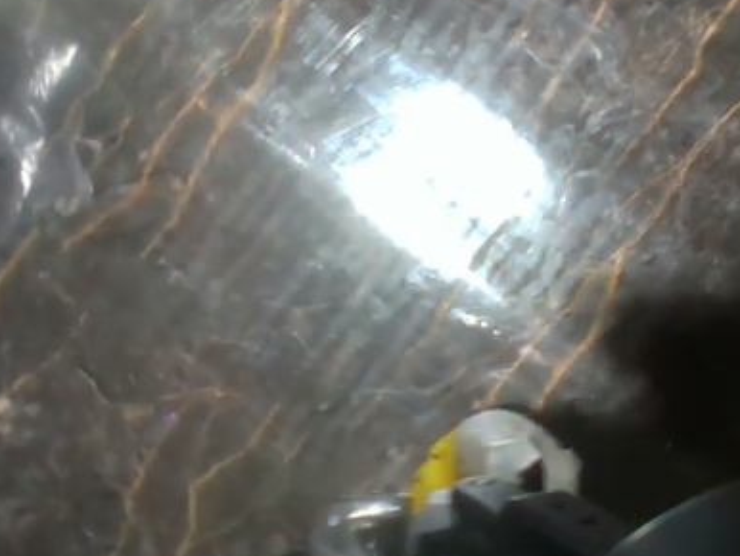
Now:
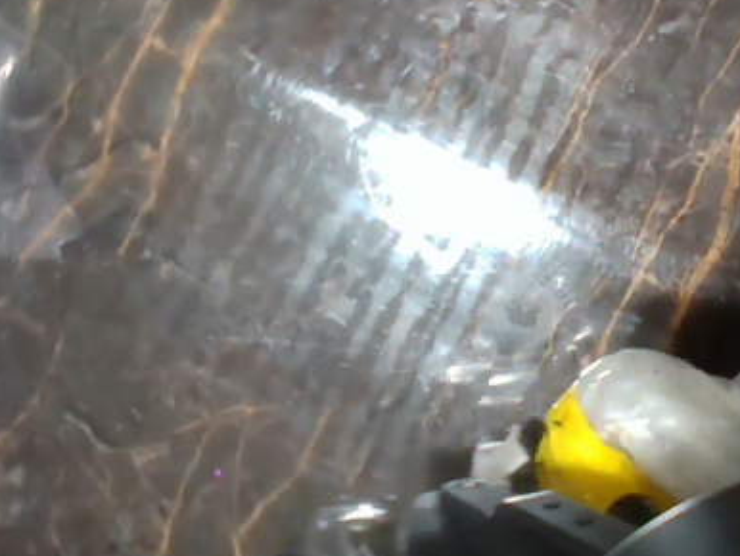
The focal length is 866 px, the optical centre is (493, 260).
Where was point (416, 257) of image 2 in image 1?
[366, 303]
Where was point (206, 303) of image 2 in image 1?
[200, 307]
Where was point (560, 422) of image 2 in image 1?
[437, 456]
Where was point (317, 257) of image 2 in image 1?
[291, 288]
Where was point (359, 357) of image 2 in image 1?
[309, 369]
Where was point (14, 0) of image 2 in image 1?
[96, 46]
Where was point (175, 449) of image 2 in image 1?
[158, 412]
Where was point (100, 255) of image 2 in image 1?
[126, 255]
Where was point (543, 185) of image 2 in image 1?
[470, 268]
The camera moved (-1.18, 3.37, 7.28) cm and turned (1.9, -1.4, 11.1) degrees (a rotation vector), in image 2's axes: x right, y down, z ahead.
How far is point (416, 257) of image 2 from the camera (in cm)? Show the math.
In image 1: (366, 303)
Lens distortion: small
Without the rotation = (366, 303) rotated by (-1.9, 1.4, -11.1) degrees = (401, 353)
Parallax in y = 353 - 257 = 96 px
Pixels from centre = 353 - 260 = 93 px
Depth = (focal length × move down - pixels from centre × move ahead) / parallax = (866 × 3.37 - 93 × 7.28) / 96 = (2918.42 - 677.04) / 96 = 2241.38 / 96 = 23.3 cm
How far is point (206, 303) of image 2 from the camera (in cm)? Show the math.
In image 1: (200, 307)
Lens distortion: small
Without the rotation = (200, 307) rotated by (-1.9, 1.4, -11.1) degrees = (239, 389)
Parallax in y = 389 - 303 = 86 px
Pixels from centre = 389 - 260 = 129 px
Depth = (focal length × move down - pixels from centre × move ahead) / parallax = (866 × 3.37 - 129 × 7.28) / 86 = (2918.42 - 939.12) / 86 = 1979.3 / 86 = 23.0 cm
